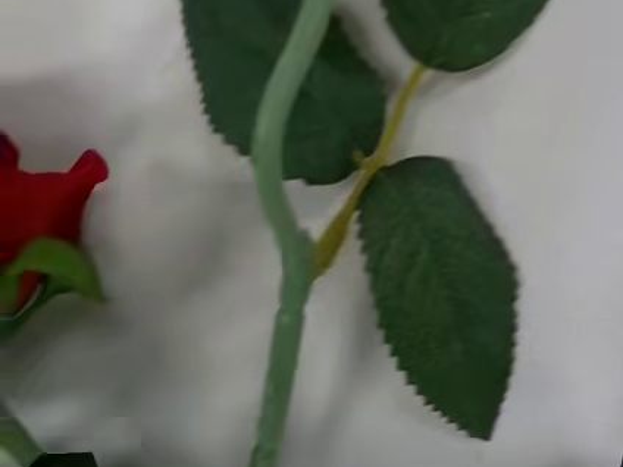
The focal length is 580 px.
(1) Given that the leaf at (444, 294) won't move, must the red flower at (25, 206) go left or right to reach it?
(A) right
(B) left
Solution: A
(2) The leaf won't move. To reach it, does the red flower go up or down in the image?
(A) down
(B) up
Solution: A
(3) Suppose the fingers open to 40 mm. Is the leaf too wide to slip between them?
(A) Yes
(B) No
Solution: B
